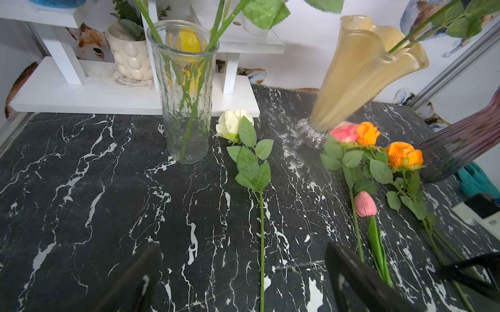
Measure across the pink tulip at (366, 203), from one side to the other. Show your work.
Real span ≈ 3.4 cm
Edges: (355, 207), (373, 201)
Span in pixels = sqrt((373 - 355)^2 + (207 - 201)^2) = 19 px
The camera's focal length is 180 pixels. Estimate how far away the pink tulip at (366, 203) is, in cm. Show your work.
Depth = focal length * real span / span in pixels = 180 * 3.4 / 19 = 32.2 cm
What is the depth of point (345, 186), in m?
0.385
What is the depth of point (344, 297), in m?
0.083
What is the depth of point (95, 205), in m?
0.255
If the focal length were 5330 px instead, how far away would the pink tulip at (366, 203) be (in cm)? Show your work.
Depth = focal length * real span / span in pixels = 5330 * 3.4 / 19 = 953.8 cm
